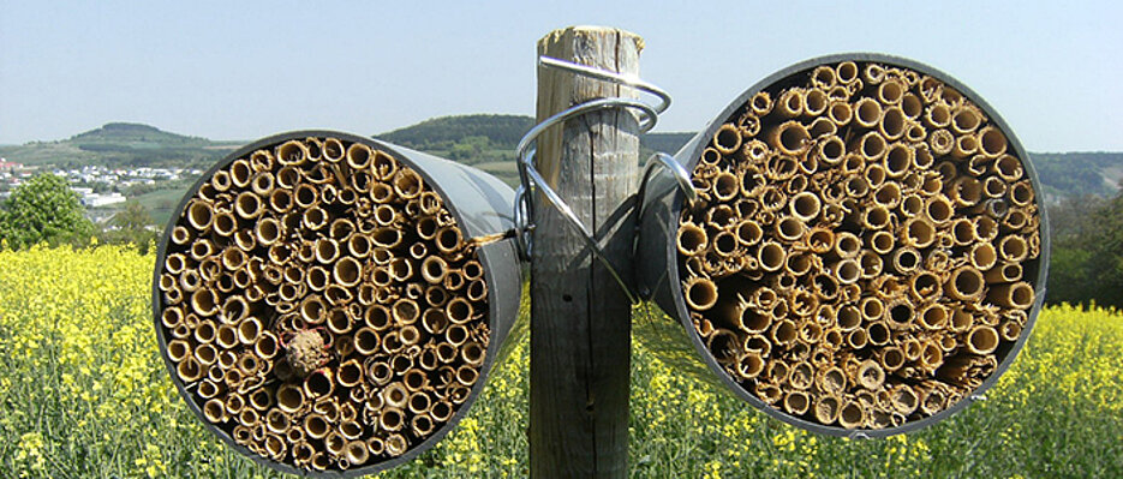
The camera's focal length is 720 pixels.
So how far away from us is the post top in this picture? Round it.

30 cm

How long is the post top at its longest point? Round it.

4 cm

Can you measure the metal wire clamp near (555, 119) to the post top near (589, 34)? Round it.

4 cm

